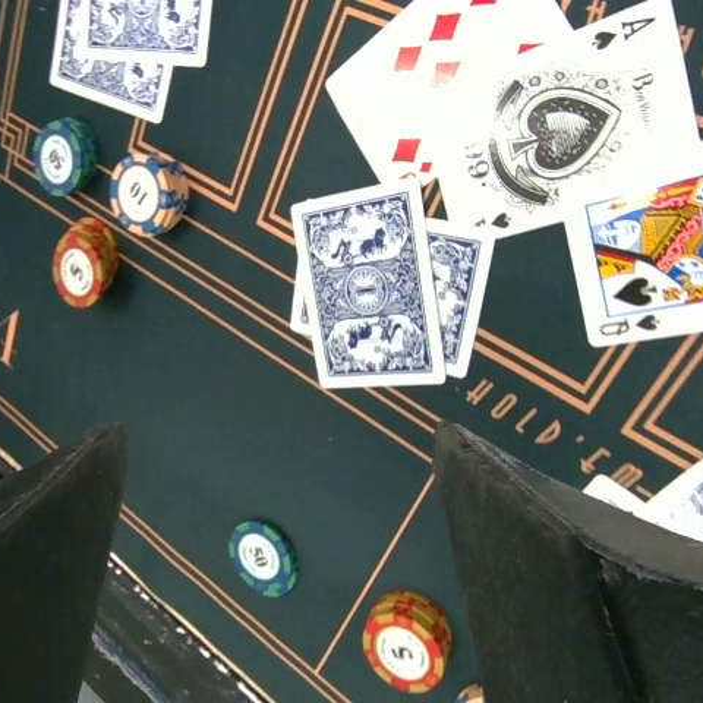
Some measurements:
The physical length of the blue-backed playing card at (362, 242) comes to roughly 3 inches.
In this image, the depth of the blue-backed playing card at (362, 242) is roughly 11 inches.
